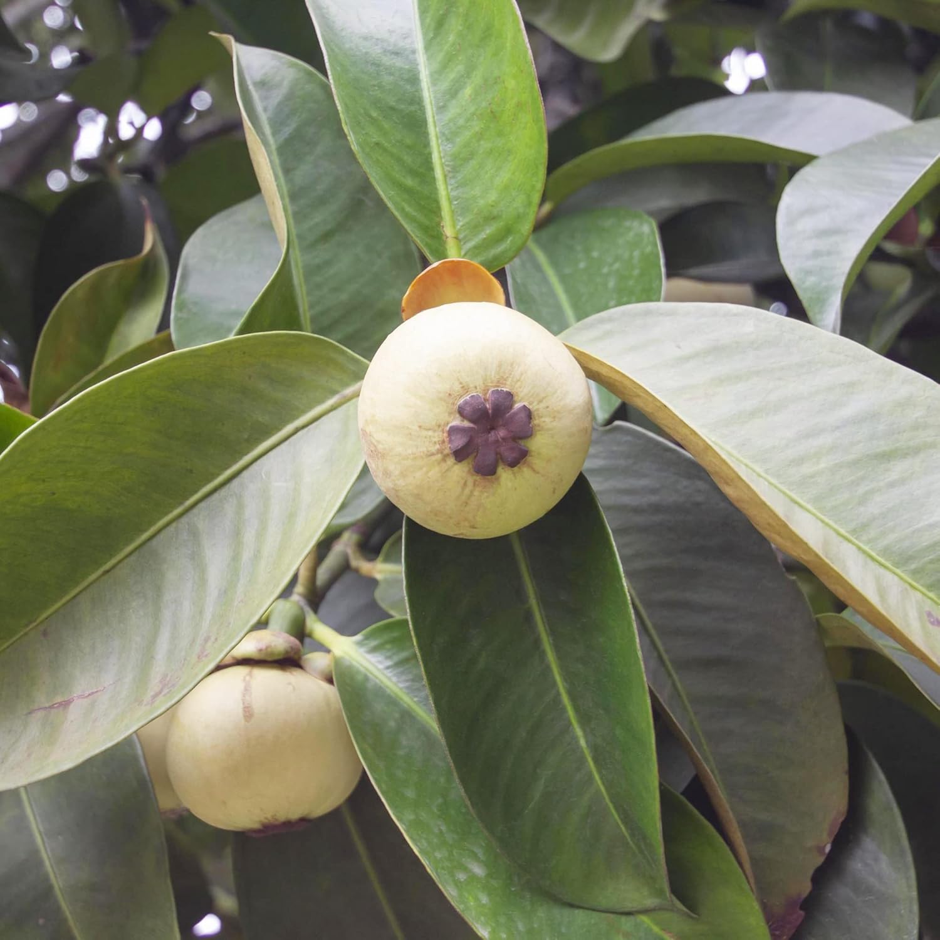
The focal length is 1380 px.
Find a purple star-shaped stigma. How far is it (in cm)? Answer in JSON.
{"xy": [490, 432], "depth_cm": 32.5}
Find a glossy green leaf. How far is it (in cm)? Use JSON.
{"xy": [543, 699], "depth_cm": 37.6}
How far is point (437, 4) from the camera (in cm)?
41.3
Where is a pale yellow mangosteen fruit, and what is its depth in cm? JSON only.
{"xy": [474, 418], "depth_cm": 32.3}
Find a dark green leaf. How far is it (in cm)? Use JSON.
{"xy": [727, 660], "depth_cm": 42.3}
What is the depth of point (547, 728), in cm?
37.5
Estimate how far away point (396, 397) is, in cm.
32.8
